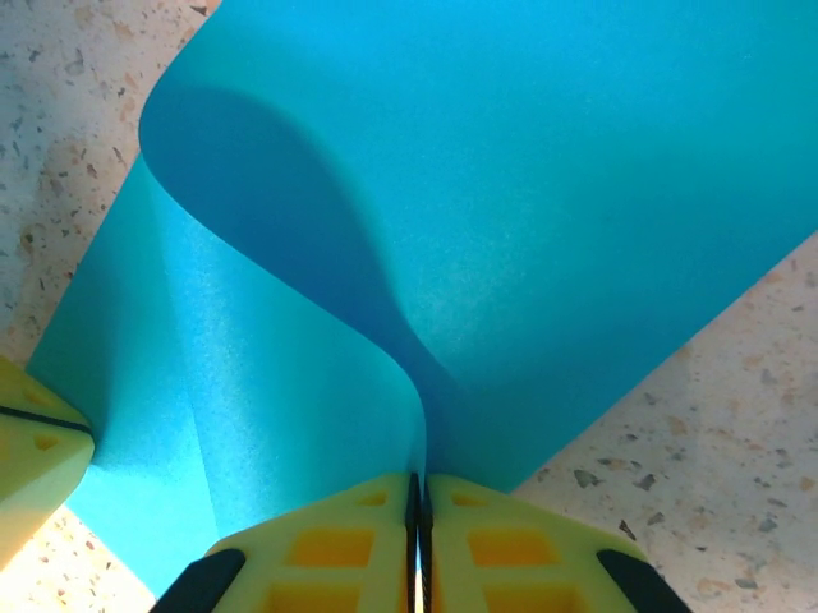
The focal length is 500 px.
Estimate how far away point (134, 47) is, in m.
0.092
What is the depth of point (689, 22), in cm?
6.9
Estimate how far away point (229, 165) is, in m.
0.091
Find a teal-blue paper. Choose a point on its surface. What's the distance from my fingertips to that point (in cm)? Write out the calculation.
Where the fingertips would meet: pixel (418, 497), depth ~ 9.3 cm
Teal-blue paper: pixel (467, 211), depth ~ 8.2 cm
Ahead = object depth - fingertip depth = 8.2 - 9.3 = -1.1 cm
Right of the fingertips ~ 0.8 cm
Down from the fingertips ~ -5.1 cm
Total distance = sqrt(ahead**2 + right**2 + down**2) = sqrt((-1.1)**2 + 0.8**2 + (-5.1)**2) = 5.3 cm
